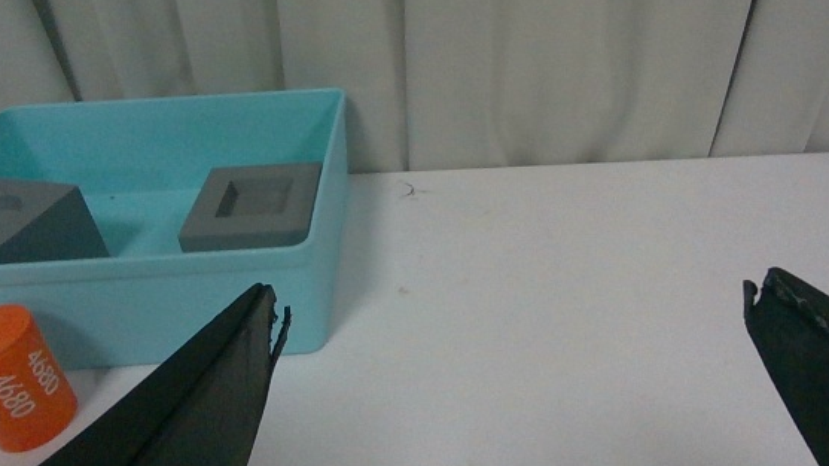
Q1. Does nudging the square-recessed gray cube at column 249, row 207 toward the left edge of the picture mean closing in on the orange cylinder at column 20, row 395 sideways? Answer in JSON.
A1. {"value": "yes"}

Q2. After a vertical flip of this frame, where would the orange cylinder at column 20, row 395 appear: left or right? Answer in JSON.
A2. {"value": "left"}

